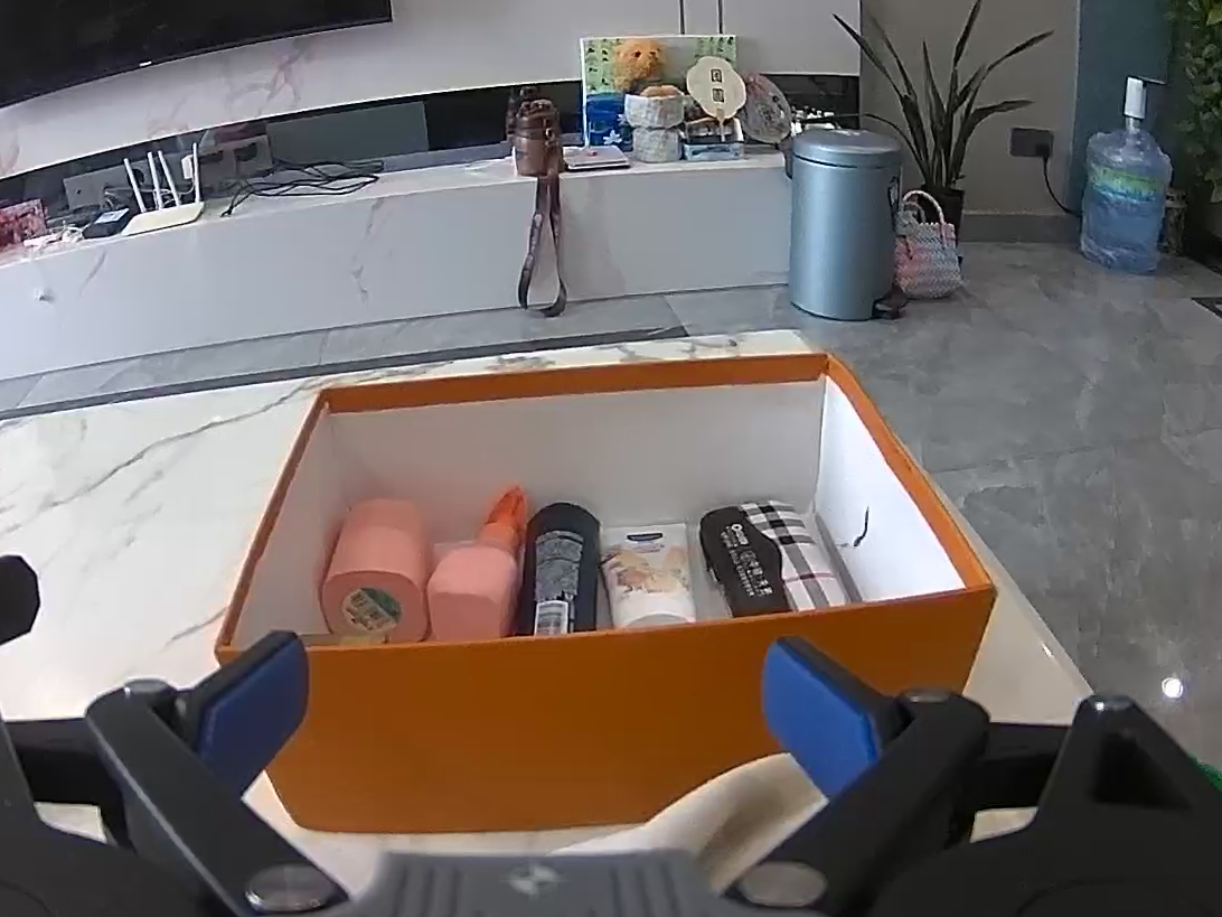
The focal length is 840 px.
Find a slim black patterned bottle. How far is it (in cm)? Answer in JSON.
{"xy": [558, 567], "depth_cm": 45.8}
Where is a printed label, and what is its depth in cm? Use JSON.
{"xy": [649, 576], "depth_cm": 45.7}
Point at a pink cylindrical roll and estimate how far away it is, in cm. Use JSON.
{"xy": [379, 572], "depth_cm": 42.7}
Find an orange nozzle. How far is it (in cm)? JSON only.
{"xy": [507, 517], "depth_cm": 51.1}
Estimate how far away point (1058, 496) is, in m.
1.19
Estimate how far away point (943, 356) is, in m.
1.64
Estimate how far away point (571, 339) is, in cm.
184.3
